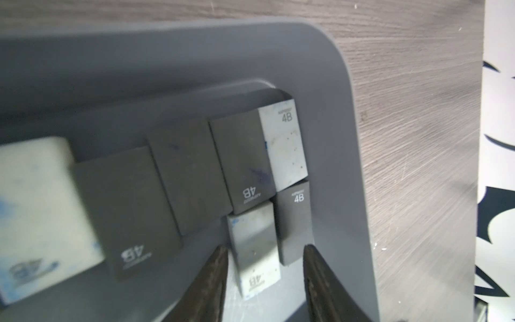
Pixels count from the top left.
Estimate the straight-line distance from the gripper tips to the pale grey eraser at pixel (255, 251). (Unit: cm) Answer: 1.1 cm.
